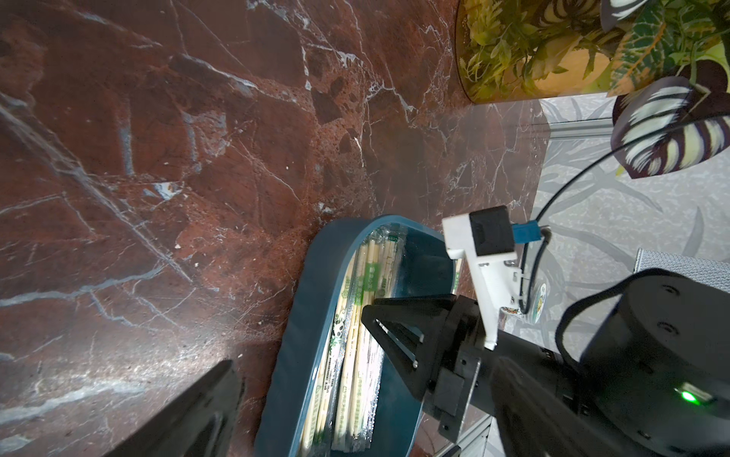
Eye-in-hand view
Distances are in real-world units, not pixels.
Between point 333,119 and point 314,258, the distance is 11.1 cm.
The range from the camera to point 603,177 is 62.7 cm.
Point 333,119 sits 21.9 cm from the camera.
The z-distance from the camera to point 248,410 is 20.8 cm.
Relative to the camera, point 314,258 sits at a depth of 20.2 cm.
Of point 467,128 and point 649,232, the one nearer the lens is point 467,128.
